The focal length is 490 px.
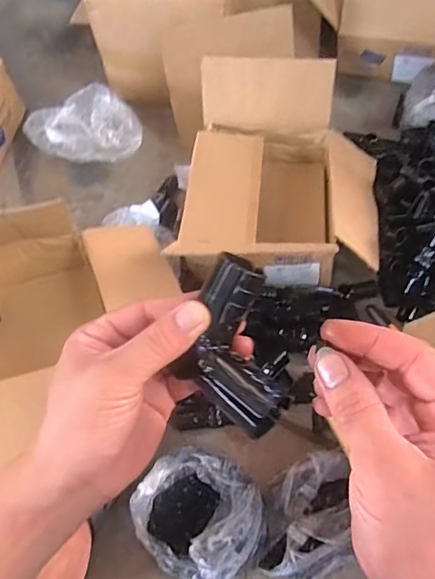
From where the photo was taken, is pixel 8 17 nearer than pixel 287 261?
No

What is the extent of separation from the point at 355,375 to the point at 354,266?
2.543 ft

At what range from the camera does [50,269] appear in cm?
95.1

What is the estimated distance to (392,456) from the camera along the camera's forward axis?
220mm

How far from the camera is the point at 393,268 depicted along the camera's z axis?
0.911 meters

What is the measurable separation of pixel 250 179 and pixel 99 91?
44.7 cm

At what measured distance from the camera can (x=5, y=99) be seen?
1227 millimetres

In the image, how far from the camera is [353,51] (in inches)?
51.02

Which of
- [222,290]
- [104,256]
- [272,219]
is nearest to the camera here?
[222,290]

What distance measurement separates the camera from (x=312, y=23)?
1271mm

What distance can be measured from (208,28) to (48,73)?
25.66 inches

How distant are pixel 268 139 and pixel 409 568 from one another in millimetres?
973

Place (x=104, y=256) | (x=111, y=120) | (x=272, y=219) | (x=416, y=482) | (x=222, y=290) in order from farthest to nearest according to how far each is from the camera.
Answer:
(x=111, y=120) → (x=272, y=219) → (x=104, y=256) → (x=222, y=290) → (x=416, y=482)

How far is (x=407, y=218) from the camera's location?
3.159ft

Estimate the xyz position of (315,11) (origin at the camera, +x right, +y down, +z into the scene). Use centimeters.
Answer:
(24.7, -70.3, 124.5)

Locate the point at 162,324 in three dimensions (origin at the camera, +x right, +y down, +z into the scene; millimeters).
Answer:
(-32, 21, 291)

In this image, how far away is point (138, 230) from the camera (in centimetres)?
90.5

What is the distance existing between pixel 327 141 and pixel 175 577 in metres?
0.866

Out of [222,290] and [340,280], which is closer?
[222,290]

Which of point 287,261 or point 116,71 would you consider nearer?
point 287,261

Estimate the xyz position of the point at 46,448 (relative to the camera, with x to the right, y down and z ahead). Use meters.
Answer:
(-0.097, 0.091, 0.283)

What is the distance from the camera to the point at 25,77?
4.931ft

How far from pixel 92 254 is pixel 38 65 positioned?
94.8cm
